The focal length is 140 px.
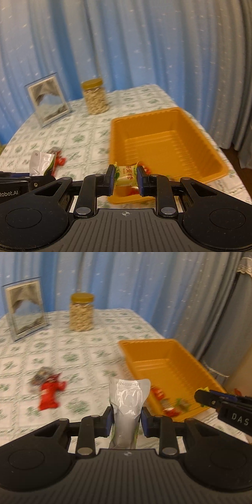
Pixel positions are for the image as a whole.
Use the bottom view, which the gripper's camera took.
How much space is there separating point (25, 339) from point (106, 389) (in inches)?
14.88

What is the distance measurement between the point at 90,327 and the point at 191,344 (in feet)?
3.602

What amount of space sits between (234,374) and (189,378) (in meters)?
1.382

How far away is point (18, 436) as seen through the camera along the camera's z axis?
215mm

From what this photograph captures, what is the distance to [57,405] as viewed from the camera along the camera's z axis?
287mm

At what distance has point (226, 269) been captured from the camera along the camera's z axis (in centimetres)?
75.1

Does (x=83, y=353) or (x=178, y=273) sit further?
(x=178, y=273)

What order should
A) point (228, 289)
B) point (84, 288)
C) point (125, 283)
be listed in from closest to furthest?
1. point (84, 288)
2. point (125, 283)
3. point (228, 289)

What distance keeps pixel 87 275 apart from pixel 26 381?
637 mm

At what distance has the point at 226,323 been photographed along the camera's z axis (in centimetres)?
97.8

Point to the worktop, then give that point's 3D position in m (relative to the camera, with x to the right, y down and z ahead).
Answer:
[73,349], at (-0.169, -0.091, 0.437)

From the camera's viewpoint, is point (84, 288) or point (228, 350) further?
point (228, 350)

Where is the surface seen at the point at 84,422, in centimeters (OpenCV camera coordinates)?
(-2.8, 3.0, 9.2)

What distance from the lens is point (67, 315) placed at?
64.3 centimetres

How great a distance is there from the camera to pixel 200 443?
0.062 meters

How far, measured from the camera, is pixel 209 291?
0.923m

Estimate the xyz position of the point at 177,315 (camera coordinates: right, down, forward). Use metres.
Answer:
(0.440, -0.531, 1.098)

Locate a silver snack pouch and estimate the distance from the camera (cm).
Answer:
(128, 401), 14.8 cm

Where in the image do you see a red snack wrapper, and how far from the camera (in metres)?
(51, 395), 0.280 metres

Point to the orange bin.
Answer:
(170, 360)

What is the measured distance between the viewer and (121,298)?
785 millimetres
